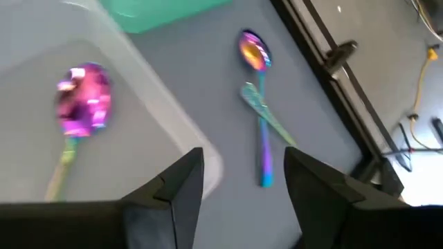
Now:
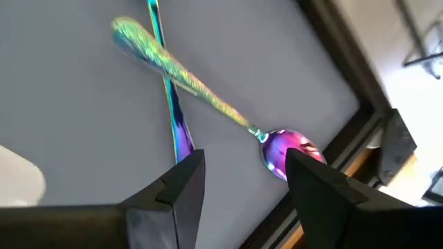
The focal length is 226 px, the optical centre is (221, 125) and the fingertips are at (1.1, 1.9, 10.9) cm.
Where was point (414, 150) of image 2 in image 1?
[402, 191]
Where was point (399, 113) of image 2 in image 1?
[388, 161]
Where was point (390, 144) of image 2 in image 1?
[386, 183]
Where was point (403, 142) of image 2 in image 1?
[394, 182]
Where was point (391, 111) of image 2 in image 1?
[383, 158]
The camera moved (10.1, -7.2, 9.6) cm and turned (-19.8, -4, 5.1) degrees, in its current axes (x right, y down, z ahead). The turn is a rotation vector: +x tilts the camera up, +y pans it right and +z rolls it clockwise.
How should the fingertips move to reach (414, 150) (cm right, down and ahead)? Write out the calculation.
In image 1: (402, 191)
Lens distortion: small
Corrected for the turn = (402, 191) rotated by (19.8, 4, -5.1) degrees = (426, 95)
Disparity in y = 95 - 150 = -55 px
Pixels from centre = 95 - 125 = -30 px
Depth = (focal length · move down - pixels from centre · move ahead) / disparity = (226 · (-7.2) - (-30) · 9.6) / (-55) = (-1627.2 - (-288)) / (-55) = -1339.2 / (-55) = 24.3 cm
Right of the camera ≈ 21.1 cm
Down from the camera ≈ 2.8 cm
From the fingertips = (right, down, depth) - fingertips = (21.1, 2.8, 24.3) - (1.1, 1.9, 10.9) = (20.0, 0.9, 13.4) cm
Between the fingers? no
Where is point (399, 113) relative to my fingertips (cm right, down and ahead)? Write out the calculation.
In image 1: (388, 161)
Lens distortion: small
Corrected for the turn = (388, 161) rotated by (19.8, 4, -5.1) degrees = (416, 65)
Disparity in y = 65 - 113 = -48 px
Pixels from centre = 65 - 125 = -60 px
Depth = (focal length · move down - pixels from centre · move ahead) / disparity = (226 · (-7.2) - (-60) · 9.6) / (-48) = (-1627.2 - (-576)) / (-48) = -1051.2 / (-48) = 21.9 cm
Right of the camera ≈ 17.5 cm
Down from the camera ≈ -1.2 cm
From the fingertips = (right, down, depth) - fingertips = (17.5, -1.2, 21.9) - (1.1, 1.9, 10.9) = (16.4, -3.1, 11.0) cm
Between the fingers? no
